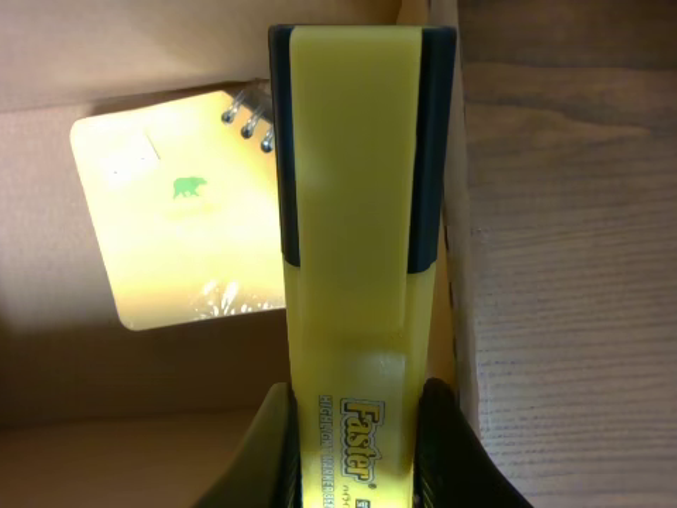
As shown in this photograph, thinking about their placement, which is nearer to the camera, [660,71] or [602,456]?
[660,71]

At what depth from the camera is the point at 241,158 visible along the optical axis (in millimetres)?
163

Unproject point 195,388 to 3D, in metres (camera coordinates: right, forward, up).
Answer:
(-0.060, 0.193, -0.056)

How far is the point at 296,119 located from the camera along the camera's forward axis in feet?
0.209

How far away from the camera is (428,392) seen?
0.081 meters

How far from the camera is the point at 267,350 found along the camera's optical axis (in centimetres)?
18.8

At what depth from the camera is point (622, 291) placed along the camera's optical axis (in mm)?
180

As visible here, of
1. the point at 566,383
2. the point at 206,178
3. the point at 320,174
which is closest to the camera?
the point at 320,174

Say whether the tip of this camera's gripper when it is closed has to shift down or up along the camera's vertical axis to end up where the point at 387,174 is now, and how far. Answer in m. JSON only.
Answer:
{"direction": "up", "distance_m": 0.046}

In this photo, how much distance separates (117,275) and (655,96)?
21.5cm

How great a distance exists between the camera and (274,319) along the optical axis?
0.185 meters

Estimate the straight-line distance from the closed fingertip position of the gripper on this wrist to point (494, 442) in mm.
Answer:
127

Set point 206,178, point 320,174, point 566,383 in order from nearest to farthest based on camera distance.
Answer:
point 320,174
point 206,178
point 566,383

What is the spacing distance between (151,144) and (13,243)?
7.5 cm

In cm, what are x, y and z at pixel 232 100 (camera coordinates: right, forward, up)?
(-3.7, 16.2, 5.4)

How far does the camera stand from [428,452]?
67 mm

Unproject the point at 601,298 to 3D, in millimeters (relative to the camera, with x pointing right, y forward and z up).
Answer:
(107, 181, -18)

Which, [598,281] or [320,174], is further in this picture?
[598,281]

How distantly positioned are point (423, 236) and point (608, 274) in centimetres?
14.7

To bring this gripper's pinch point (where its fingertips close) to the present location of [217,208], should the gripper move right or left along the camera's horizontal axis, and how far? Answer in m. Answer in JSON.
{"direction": "left", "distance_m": 0.046}

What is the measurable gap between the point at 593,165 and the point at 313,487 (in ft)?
0.514

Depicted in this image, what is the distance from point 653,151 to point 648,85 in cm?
2.5

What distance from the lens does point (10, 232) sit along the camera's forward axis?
18.5 cm

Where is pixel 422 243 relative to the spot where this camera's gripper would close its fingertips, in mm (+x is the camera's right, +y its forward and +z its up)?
(10, -26, 36)

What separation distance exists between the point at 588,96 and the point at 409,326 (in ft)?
0.477

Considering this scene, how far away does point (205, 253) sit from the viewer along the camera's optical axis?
0.558 ft

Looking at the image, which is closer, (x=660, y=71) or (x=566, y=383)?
(x=660, y=71)
